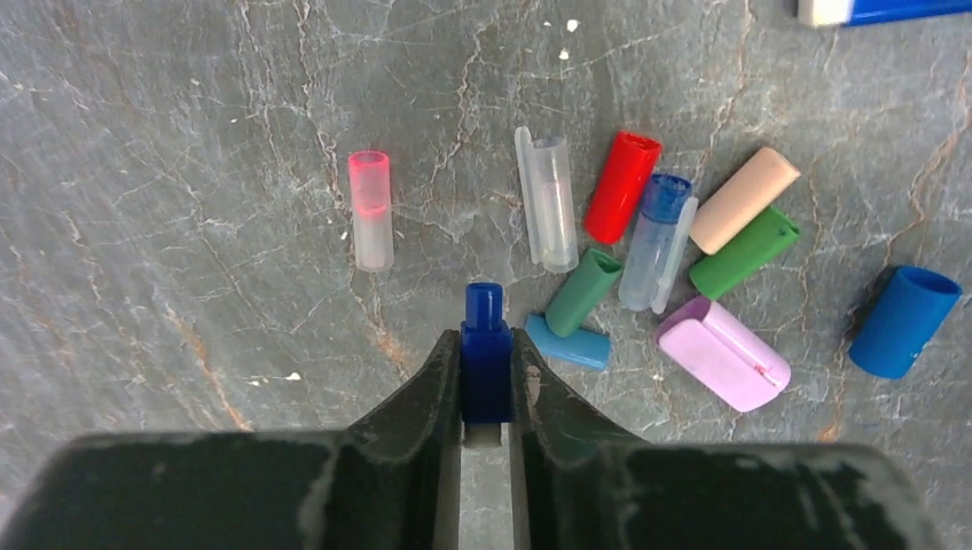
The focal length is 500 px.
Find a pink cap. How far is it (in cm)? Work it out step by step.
Location: (706, 340)
Endpoints: (673, 313), (774, 396)
Apparent size = √((774 - 673)² + (396 - 313)²) = 131 px
Physical size ≈ 4.1 cm
Depth = focal length × physical size / apparent size = 500 × 4.1 / 131 = 15.6 cm
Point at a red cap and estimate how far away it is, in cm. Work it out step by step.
Location: (636, 151)
Endpoints: (596, 239), (642, 136)
Apparent size = √((642 - 596)² + (239 - 136)²) = 113 px
Physical size ≈ 3.1 cm
Depth = focal length × physical size / apparent size = 500 × 3.1 / 113 = 13.7 cm
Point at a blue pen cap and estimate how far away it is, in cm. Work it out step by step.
Location: (666, 195)
Endpoints: (645, 191), (682, 205)
Apparent size = √((682 - 645)² + (205 - 191)²) = 40 px
Physical size ≈ 1.0 cm
Depth = focal length × physical size / apparent size = 500 × 1.0 / 40 = 12.5 cm
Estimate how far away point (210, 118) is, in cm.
16.3
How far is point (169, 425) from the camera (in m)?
0.269
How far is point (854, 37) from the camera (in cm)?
11.5
